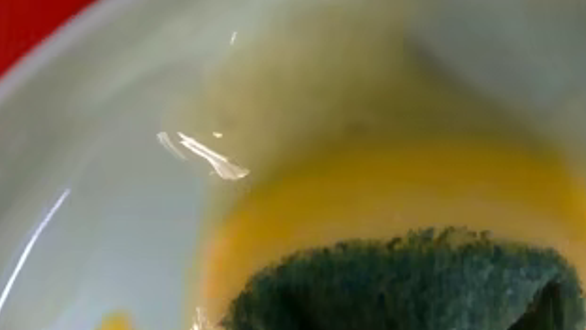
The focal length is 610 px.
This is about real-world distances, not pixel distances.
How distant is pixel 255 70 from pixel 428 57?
24 mm

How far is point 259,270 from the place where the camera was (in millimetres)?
91

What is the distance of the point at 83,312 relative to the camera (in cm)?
9.8

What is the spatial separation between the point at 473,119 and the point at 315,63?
2.5 cm

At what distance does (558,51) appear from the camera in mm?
85

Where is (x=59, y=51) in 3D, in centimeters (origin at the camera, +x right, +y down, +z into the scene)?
(-2.9, -1.4, 8.4)

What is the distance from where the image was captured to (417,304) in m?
0.073

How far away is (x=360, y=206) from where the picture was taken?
0.291 feet

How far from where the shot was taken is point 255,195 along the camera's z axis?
0.093 meters

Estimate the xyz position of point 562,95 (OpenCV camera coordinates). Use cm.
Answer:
(4.1, -1.1, 8.8)

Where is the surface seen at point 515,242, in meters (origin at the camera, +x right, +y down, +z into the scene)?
(0.033, 0.012, 0.088)

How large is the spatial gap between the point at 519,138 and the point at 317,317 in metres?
0.042

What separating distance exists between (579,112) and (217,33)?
0.055 metres

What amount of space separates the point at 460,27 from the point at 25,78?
58 mm

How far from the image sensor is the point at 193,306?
0.098m

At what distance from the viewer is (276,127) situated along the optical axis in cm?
9.0

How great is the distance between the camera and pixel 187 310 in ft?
0.321

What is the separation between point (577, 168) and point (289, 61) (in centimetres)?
4.9
